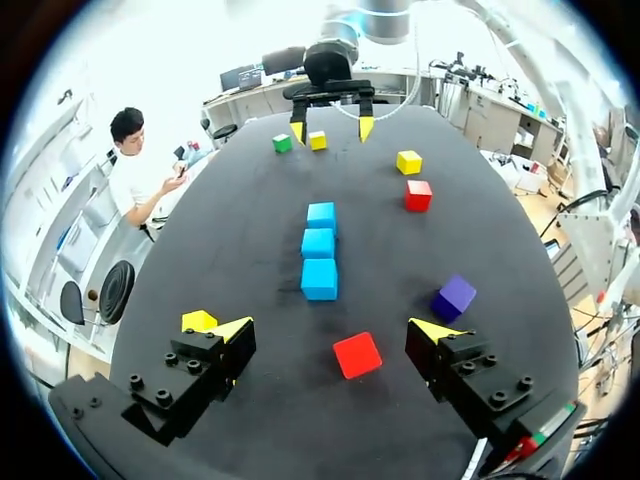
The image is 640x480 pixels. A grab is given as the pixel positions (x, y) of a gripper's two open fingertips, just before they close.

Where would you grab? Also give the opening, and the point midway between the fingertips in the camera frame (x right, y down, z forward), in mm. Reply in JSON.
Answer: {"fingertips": [[296, 284], [347, 283]], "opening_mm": 52, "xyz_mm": [-8, 40, 210]}

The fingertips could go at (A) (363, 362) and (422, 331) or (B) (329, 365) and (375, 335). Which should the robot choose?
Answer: B

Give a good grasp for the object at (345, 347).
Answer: [[328, 369], [385, 346]]

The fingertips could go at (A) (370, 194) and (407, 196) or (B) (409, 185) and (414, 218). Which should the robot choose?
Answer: B

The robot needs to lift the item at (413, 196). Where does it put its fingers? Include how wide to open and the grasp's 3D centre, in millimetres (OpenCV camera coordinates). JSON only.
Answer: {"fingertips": [[398, 199], [434, 202]], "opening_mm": 53, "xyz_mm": [120, -61, 270]}

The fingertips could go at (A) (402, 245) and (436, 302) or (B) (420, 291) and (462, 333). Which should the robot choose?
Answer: B

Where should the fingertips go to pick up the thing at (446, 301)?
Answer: [[433, 336], [460, 272]]

